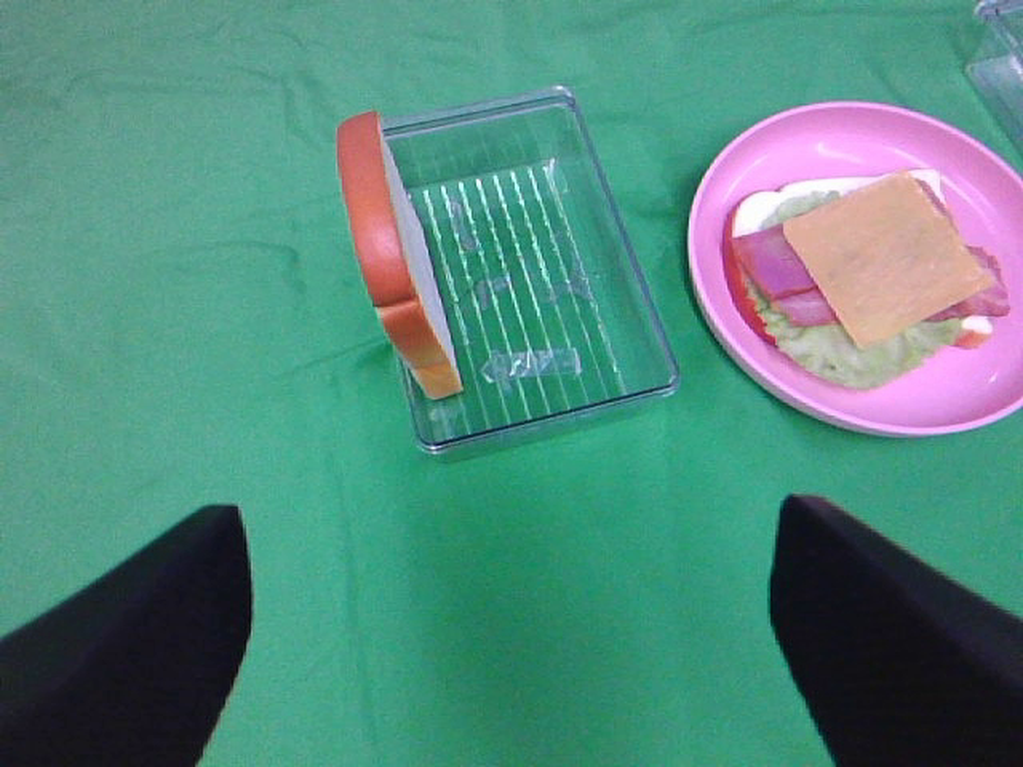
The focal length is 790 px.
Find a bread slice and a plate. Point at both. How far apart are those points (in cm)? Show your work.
Bread slice: at (389, 238), depth ≈ 31.4 cm
Plate: at (961, 390), depth ≈ 43.3 cm
Difference in the image plane ≈ 30.1 cm
Depth difference = 43.3 - 31.4 = 11.9 cm
Total distance = √(difference in the image plane² + depth difference²) = √(30.1² + 11.9²) = 32.4 cm
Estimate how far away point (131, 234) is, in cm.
46.6
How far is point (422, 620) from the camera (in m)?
0.39
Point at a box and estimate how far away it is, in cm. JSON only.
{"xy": [560, 339], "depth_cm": 44.5}
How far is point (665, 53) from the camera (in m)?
0.53
